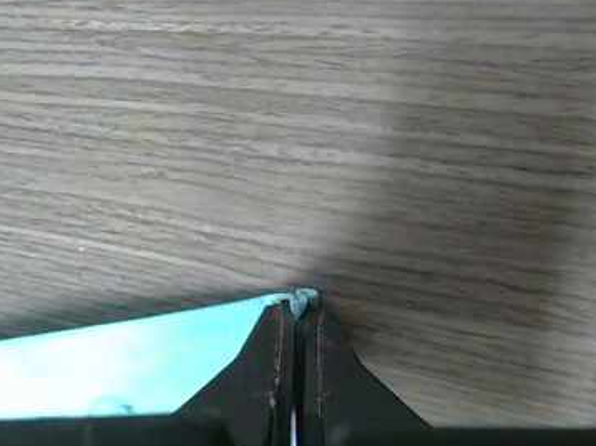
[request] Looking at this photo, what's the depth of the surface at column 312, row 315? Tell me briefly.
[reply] Looking through the camera, the surface at column 312, row 315 is about 13.2 centimeters away.
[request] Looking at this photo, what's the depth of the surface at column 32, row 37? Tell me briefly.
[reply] Looking through the camera, the surface at column 32, row 37 is about 16.5 centimeters away.
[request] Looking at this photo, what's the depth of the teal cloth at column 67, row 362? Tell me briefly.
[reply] Looking through the camera, the teal cloth at column 67, row 362 is about 17.9 centimeters away.
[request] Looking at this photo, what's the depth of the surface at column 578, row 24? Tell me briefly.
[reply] Looking through the camera, the surface at column 578, row 24 is about 11.8 centimeters away.
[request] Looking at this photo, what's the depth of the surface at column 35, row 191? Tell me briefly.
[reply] Looking through the camera, the surface at column 35, row 191 is about 17.6 centimeters away.
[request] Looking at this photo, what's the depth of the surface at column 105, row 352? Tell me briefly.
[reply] Looking through the camera, the surface at column 105, row 352 is about 17.4 centimeters away.
